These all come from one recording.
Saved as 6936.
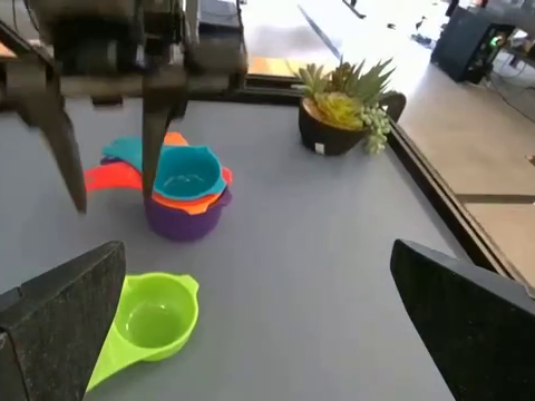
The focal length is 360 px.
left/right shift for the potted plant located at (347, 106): right by 5 inches
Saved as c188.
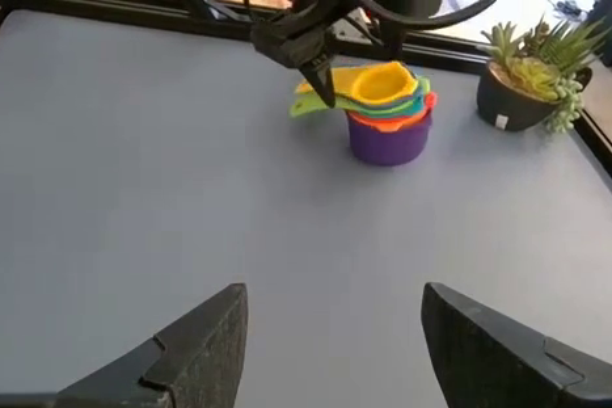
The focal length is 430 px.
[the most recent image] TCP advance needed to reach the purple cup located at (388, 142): 12 inches
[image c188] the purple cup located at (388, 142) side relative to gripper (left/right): right
